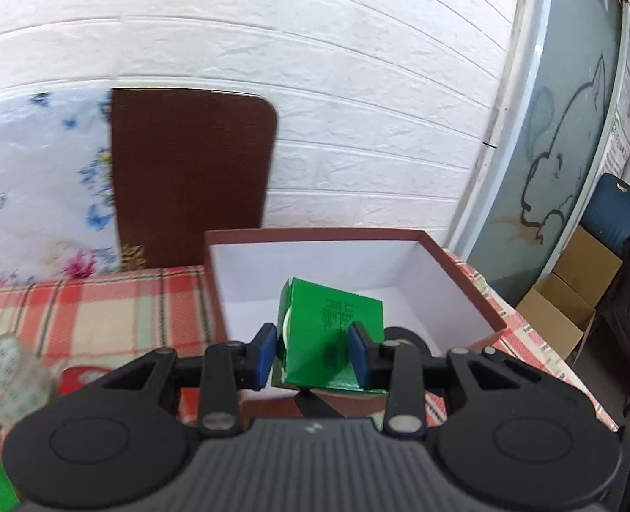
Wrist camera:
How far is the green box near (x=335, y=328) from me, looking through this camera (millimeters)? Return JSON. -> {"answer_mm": 148}
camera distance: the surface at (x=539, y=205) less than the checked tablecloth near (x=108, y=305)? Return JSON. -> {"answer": false}
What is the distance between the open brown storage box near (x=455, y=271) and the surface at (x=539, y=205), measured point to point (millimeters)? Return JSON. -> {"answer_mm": 800}
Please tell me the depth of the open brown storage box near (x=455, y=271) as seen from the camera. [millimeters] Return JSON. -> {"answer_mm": 358}
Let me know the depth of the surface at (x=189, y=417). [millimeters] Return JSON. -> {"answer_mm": 242}
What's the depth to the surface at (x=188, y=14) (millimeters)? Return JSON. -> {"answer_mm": 261}
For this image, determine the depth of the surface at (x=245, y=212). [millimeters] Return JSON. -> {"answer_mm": 421}
